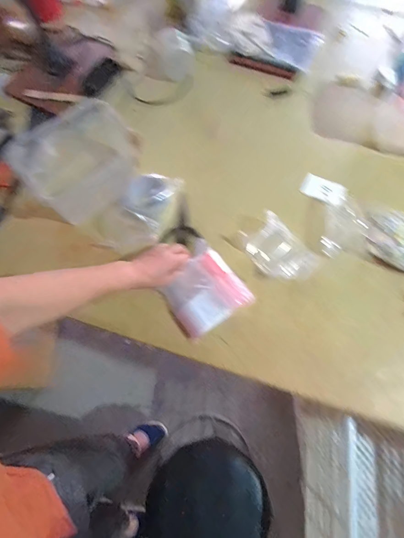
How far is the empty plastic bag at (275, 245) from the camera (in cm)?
67.6
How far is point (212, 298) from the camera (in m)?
0.599
